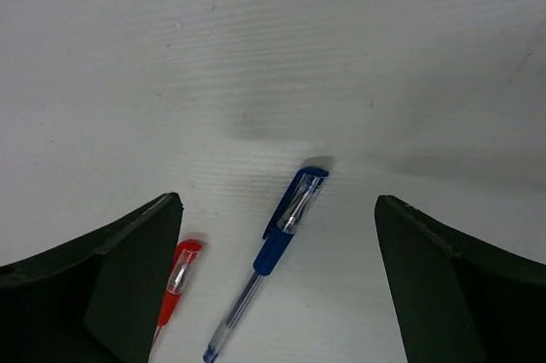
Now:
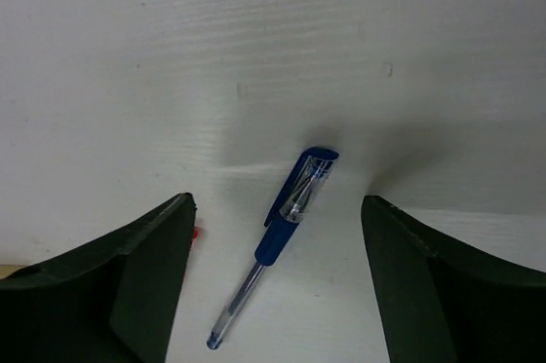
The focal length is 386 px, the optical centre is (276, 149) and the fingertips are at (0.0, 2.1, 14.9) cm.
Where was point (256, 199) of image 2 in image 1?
[256, 214]
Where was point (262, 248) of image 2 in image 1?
[260, 259]
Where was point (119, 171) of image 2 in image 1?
[132, 189]
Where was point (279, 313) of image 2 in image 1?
[273, 325]
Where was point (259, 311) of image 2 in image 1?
[255, 323]
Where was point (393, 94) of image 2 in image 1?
[374, 122]
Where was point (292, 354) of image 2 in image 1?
out of view
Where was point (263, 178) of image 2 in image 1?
[263, 195]
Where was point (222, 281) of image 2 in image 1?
[221, 294]
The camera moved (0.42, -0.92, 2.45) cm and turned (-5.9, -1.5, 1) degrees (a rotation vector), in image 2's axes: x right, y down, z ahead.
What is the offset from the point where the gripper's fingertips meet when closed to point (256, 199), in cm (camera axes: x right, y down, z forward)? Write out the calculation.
In image 1: (256, 214)
Lens distortion: small
Without the rotation = (256, 214) rotated by (5.9, 1.5, -1) degrees = (267, 174)
Disparity in y = 174 - 199 = -25 px
Pixels from centre = 174 - 149 = 25 px
Depth = (focal length * move down - pixels from centre * move ahead) / disparity = (386 * (-0.92) - 25 * 2.45) / (-25) = (-355.12 - 61.25) / (-25) = -416.37 / (-25) = 16.7 cm
Right of the camera = (x - centre x) * depth / focal length = (256 - 276) * 16.7 / 386 = -0.9 cm
Down from the camera = (y - centre y) * depth / focal length = (199 - 149) * 16.7 / 386 = 2.2 cm
Offset = (right, down, depth) - fingertips = (-0.9, 2.2, 16.7) - (0.0, 2.1, 14.9) = (-0.9, 0.1, 1.8) cm
Between the fingers? maybe
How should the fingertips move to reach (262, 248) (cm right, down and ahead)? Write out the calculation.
In image 1: (260, 259)
Lens distortion: small
Without the rotation = (260, 259) rotated by (5.9, 1.5, -1) degrees = (272, 217)
Disparity in y = 217 - 248 = -31 px
Pixels from centre = 217 - 149 = 68 px
Depth = (focal length * move down - pixels from centre * move ahead) / disparity = (386 * (-0.92) - 68 * 2.45) / (-31) = (-355.12 - 166.6) / (-31) = -521.72 / (-31) = 16.8 cm
Right of the camera = (x - centre x) * depth / focal length = (262 - 276) * 16.8 / 386 = -0.6 cm
Down from the camera = (y - centre y) * depth / focal length = (248 - 149) * 16.8 / 386 = 4.3 cm
Offset = (right, down, depth) - fingertips = (-0.6, 4.3, 16.8) - (0.0, 2.1, 14.9) = (-0.6, 2.2, 1.9) cm
Between the fingers? no
